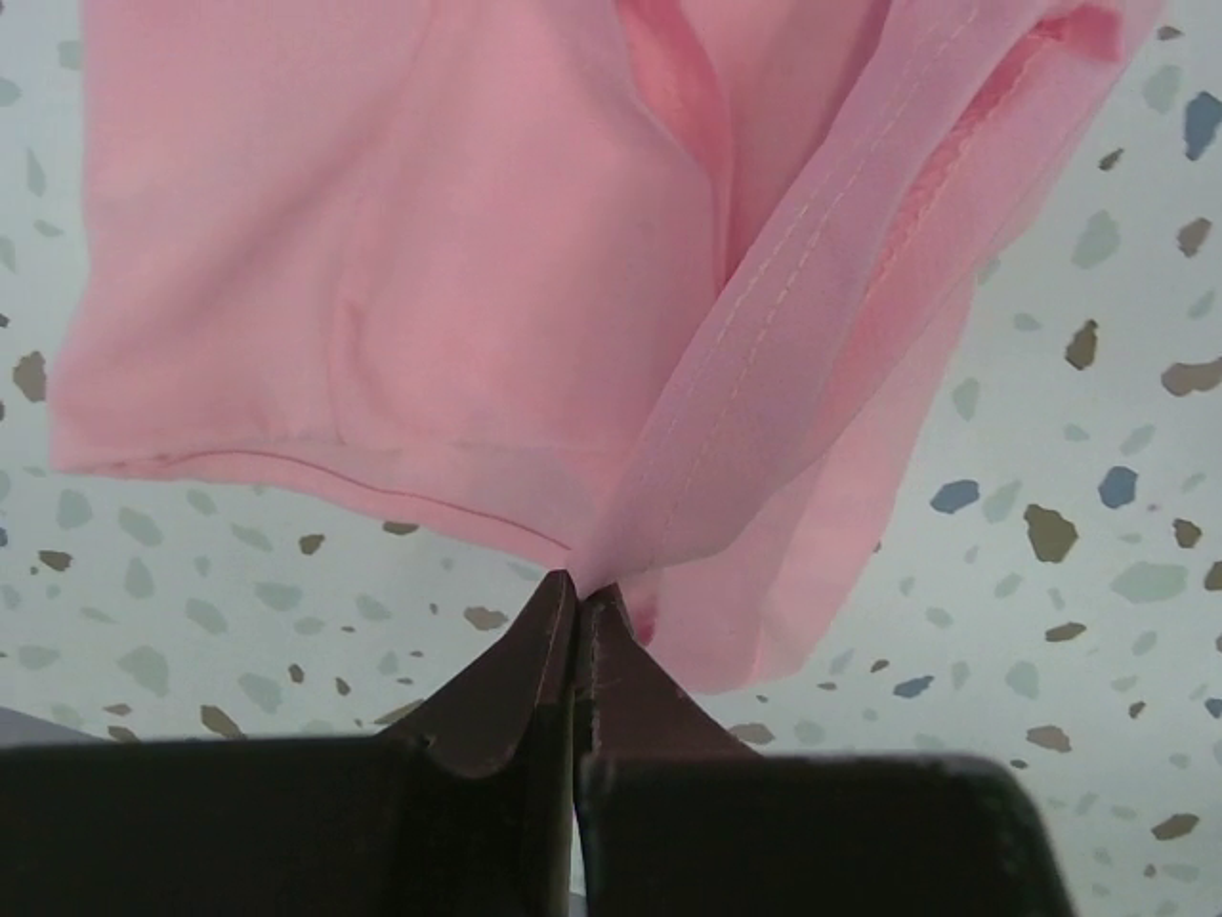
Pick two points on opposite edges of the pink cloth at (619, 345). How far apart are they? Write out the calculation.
Physical size: about 27.6 cm
Edges: (65, 345), (953, 345)
Size in the image = 953 - 65 = 888 px
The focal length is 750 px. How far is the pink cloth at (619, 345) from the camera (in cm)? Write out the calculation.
Depth = focal length * physical size / size in the image = 750 * 27.6 / 888 = 23.3 cm
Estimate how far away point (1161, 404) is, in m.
0.227
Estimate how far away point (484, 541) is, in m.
0.273
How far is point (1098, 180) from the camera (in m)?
0.199
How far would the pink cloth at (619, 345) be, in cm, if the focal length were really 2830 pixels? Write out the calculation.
Depth = focal length * physical size / size in the image = 2830 * 27.6 / 888 = 88.0 cm
